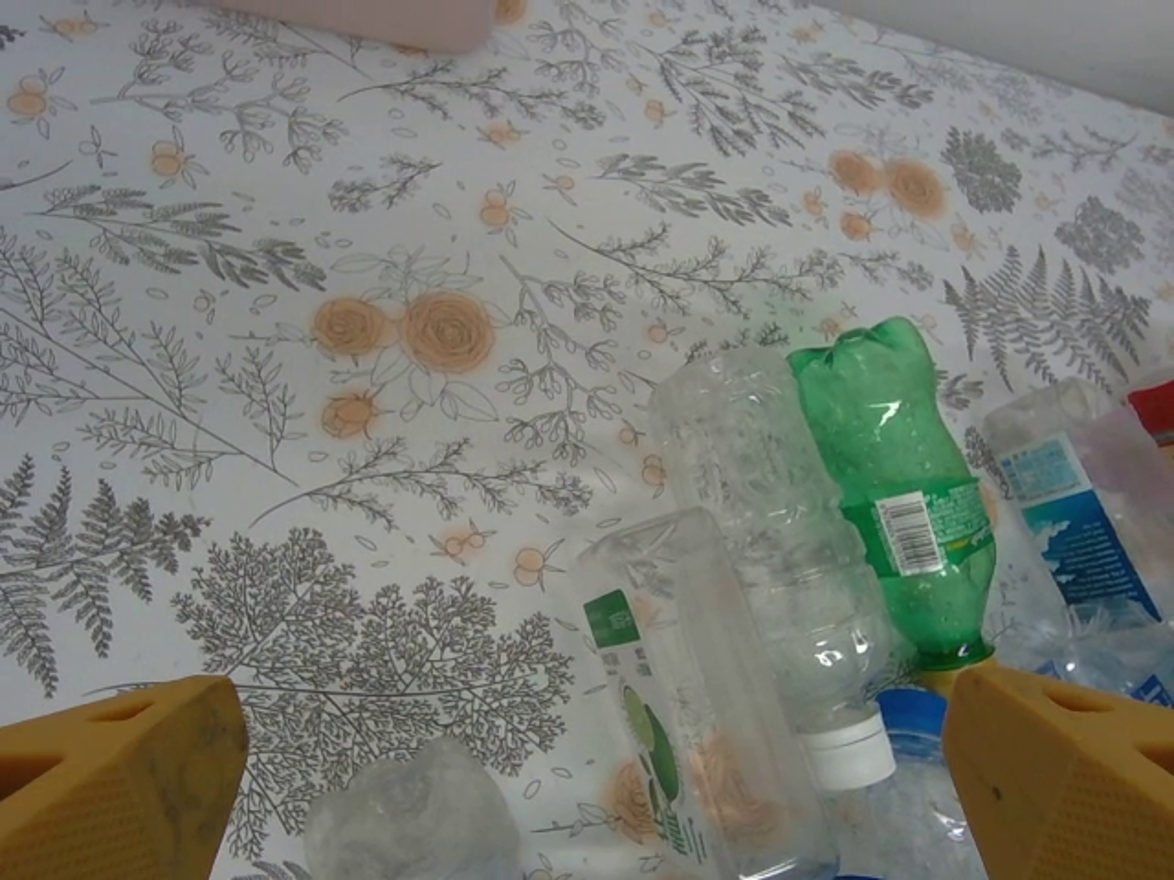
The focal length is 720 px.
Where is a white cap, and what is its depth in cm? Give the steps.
Location: (850, 756)
Endpoints: (813, 768), (889, 740)
Size in pixels = sqrt((889 - 813)**2 + (768 - 740)**2) = 81 px
Real size ~ 2.9 cm
Distance = focal length * real size / size in pixels = 720 * 2.9 / 81 = 25.8 cm
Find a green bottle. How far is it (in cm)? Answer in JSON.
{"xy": [894, 459], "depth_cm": 28.5}
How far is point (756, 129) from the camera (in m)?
0.40
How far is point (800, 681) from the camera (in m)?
0.26
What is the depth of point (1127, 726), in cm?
7.2
